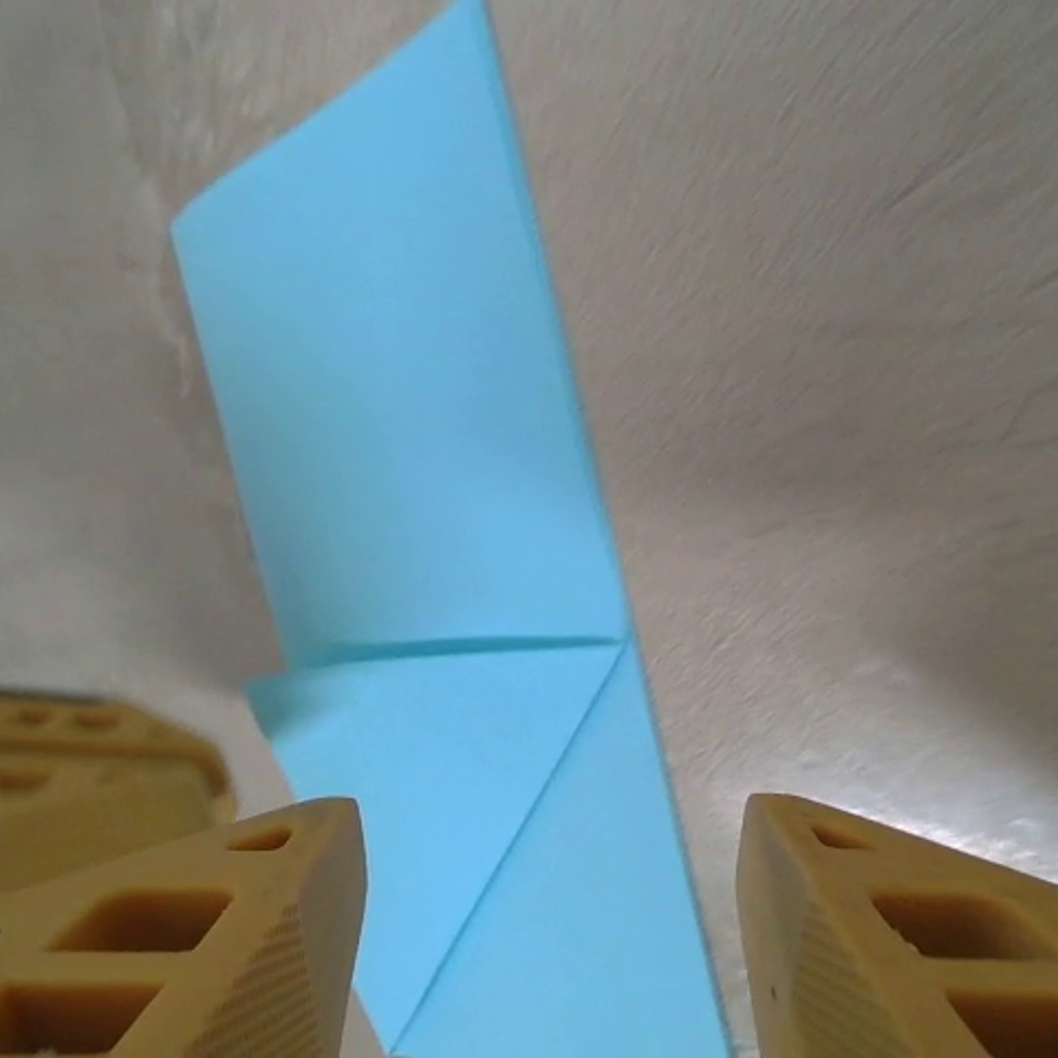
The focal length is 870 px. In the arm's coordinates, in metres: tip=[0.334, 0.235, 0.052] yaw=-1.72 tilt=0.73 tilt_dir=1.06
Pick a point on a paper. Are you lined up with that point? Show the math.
Paper: at (400, 441)
Going straight down, the gripper lands at: (737, 712)
Error right in the image ≈ -0.070 m
Error up in the image ≈ 0.033 m
Image right, in the arm's axes = (cos(yaw), sin(yaw)) = (cos(-1.72), sin(-1.72)) = (-0.149, -0.989)
Image up, in the arm's axes = (-sin(yaw), cos(yaw)) = (0.989, -0.149)
Move = error right × image right + error up × image up = -0.070 × (-0.149, -0.989) + 0.033 × (0.989, -0.149) = (0.043, 0.064) m
New position = tip + move = (0.334, 0.235) + (0.043, 0.064) = (0.377, 0.299) m
Distance to move = √(0.043² + 0.064²) = 0.077 m
Lined up (within 0.02 m)? 0.077 ≥ 0.02, so no
